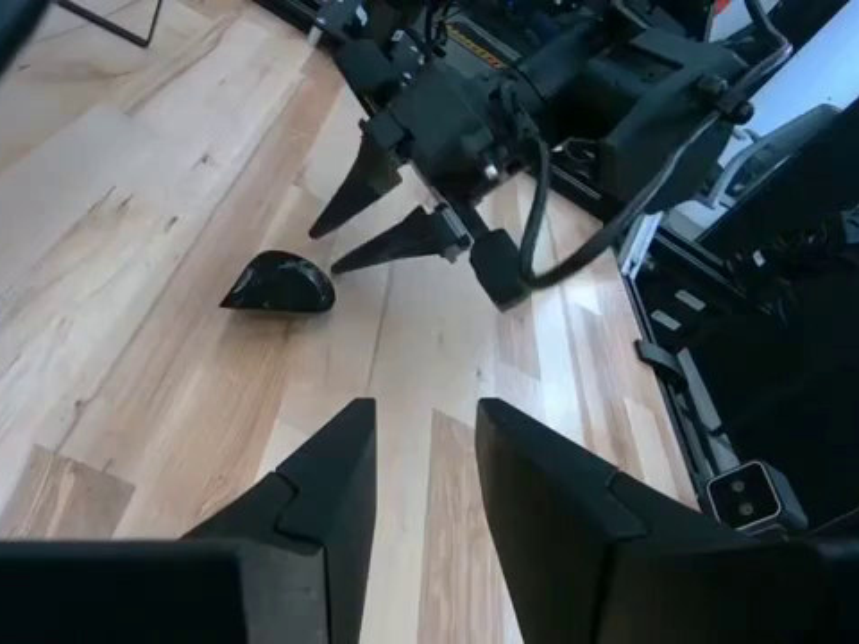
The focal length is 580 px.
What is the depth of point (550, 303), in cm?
51.5
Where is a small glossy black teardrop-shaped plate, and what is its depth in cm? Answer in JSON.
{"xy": [285, 285], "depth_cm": 31.6}
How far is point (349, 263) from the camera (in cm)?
37.0
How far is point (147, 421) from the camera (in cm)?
24.8
